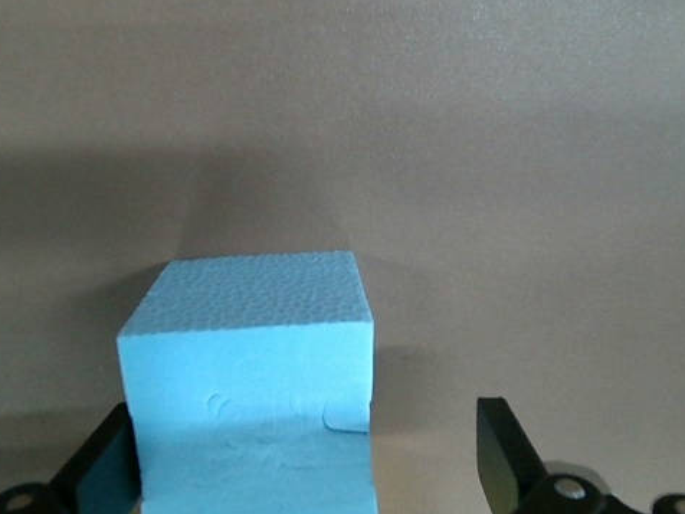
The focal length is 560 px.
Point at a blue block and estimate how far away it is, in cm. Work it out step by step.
Location: (246, 352)
Edge pixels: (129, 409), (370, 394)
Apparent size = √((370 - 129)² + (409 - 394)²) = 241 px
Actual size ≈ 5.6 cm
Distance = focal length · actual size / apparent size = 560 · 5.6 / 241 = 13.0 cm
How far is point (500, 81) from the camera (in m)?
0.180
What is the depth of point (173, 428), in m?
0.130
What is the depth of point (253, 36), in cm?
17.1
